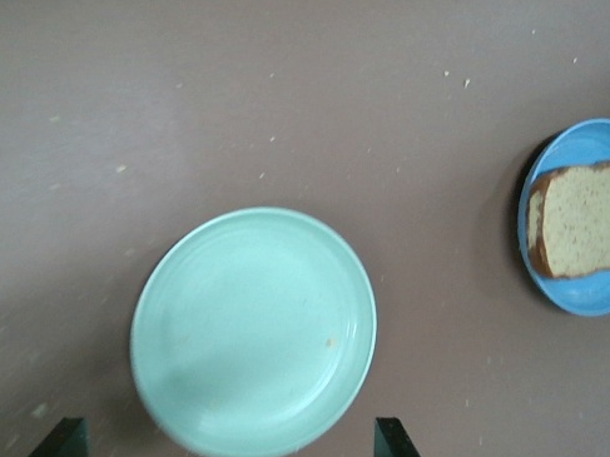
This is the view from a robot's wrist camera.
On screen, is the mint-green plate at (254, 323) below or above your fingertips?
Above.
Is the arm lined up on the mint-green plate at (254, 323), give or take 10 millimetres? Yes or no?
No.
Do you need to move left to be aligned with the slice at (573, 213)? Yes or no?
No.
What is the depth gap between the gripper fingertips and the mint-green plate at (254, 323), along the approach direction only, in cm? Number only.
22.8
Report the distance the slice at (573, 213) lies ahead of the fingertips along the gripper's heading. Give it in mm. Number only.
297
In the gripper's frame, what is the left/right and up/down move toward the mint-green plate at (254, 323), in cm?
right: 0.3, down: 2.2
